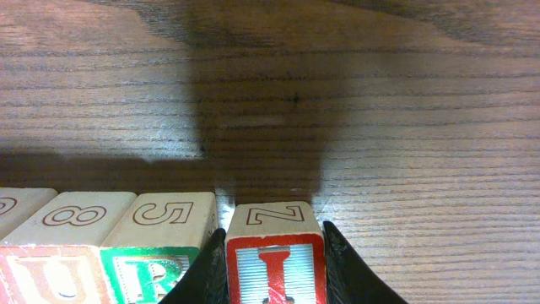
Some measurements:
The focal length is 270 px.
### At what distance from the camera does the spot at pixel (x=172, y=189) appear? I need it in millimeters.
107 millimeters

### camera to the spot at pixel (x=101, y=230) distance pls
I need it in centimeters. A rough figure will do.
8 centimeters

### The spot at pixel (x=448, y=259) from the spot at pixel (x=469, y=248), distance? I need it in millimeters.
10 millimeters

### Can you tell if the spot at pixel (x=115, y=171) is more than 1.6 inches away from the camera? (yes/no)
yes

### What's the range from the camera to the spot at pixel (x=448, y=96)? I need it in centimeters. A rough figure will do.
10 centimeters

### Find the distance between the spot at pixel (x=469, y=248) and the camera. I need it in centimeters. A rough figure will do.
12 centimeters

